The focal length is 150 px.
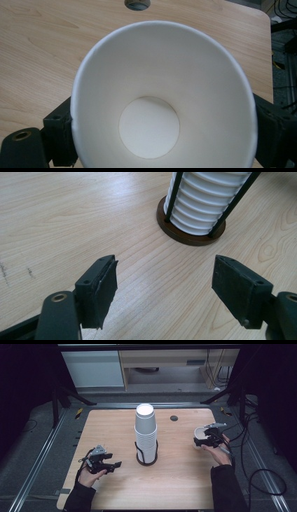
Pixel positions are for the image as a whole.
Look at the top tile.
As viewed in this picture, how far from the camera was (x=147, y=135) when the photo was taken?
13.0 centimetres

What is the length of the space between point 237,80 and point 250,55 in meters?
0.206

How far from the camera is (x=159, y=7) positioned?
28.2 cm

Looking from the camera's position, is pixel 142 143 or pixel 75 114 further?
pixel 142 143

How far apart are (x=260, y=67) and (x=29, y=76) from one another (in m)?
0.328

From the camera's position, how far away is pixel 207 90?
0.305ft

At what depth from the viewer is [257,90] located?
0.210 meters

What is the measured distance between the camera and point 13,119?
6.84 inches

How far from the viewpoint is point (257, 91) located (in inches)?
8.20

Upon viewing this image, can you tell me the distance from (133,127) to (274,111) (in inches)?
3.89

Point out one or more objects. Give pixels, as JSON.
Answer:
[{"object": "cup", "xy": [165, 102]}]

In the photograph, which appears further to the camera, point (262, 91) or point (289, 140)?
point (262, 91)

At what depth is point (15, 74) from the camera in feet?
0.659

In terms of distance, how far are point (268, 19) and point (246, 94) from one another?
0.997 feet

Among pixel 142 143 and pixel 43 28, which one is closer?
pixel 142 143

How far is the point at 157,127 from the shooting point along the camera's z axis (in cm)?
13.4

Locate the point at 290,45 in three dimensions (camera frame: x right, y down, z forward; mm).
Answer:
(1071, -285, 1136)

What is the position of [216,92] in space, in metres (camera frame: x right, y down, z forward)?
(0.039, 0.005, 0.087)
